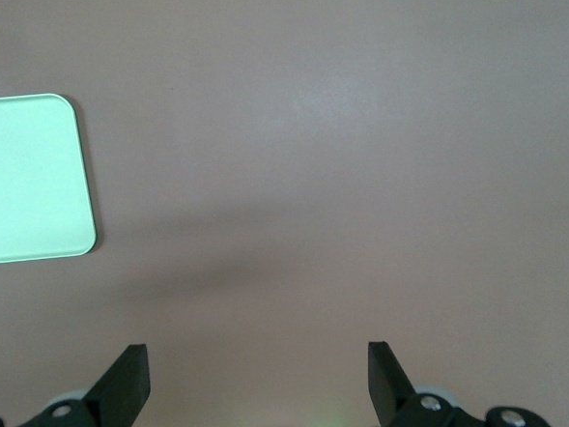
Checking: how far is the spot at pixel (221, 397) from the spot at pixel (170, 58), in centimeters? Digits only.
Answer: 60.2
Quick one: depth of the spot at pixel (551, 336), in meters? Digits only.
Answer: 0.688
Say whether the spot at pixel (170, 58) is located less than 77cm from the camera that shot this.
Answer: yes
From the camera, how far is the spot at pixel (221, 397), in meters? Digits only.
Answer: 0.696
